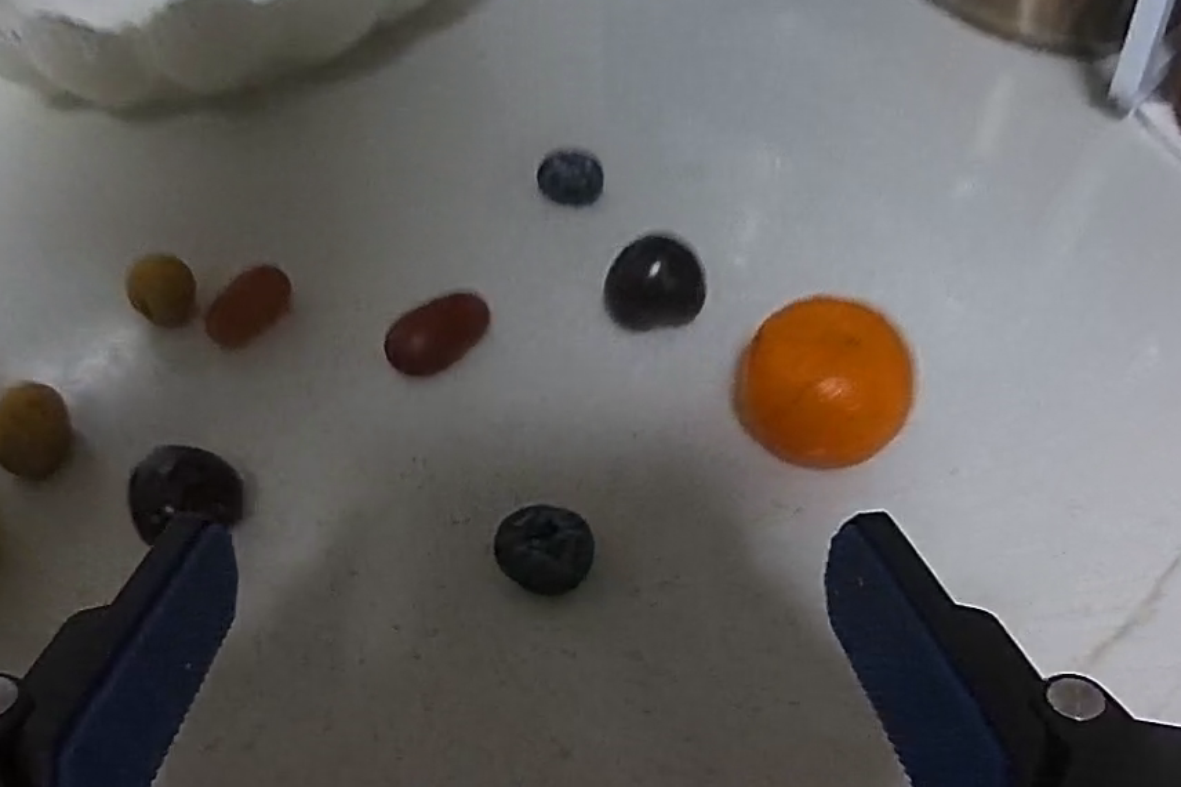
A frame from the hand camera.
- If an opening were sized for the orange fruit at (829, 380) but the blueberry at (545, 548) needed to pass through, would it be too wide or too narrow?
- Too wide
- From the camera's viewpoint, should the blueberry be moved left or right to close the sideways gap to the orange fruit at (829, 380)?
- Right
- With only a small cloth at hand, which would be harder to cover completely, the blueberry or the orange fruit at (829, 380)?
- The orange fruit
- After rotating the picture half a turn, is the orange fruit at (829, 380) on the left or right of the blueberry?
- Left
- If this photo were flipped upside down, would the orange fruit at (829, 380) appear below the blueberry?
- Yes
